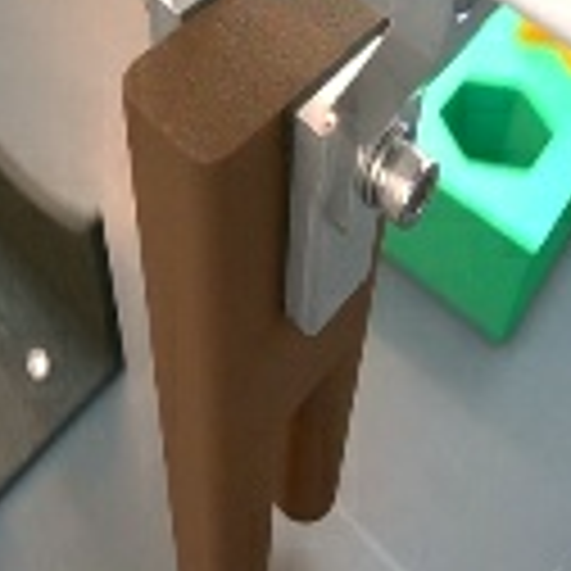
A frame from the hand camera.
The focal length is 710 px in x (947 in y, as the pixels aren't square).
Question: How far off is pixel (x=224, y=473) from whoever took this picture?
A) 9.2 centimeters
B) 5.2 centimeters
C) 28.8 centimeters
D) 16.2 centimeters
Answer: D

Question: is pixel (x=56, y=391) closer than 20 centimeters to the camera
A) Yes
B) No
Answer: B

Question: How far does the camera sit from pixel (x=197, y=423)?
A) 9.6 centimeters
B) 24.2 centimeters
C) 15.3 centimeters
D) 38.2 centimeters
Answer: C

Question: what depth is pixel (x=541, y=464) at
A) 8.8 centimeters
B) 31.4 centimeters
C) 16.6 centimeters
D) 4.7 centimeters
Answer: B

